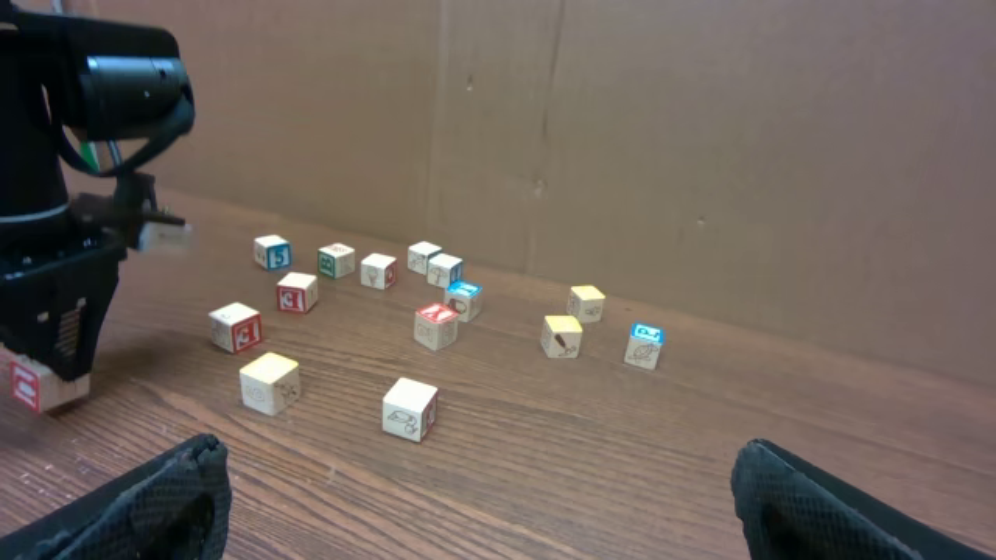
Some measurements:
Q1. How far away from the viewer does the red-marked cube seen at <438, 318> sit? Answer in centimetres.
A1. around 46.3cm

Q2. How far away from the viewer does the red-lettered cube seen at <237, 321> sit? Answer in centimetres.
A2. around 42.6cm

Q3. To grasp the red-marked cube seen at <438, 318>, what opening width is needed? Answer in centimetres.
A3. around 3.9cm

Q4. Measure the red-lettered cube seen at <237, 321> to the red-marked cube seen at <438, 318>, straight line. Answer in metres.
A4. around 0.171m

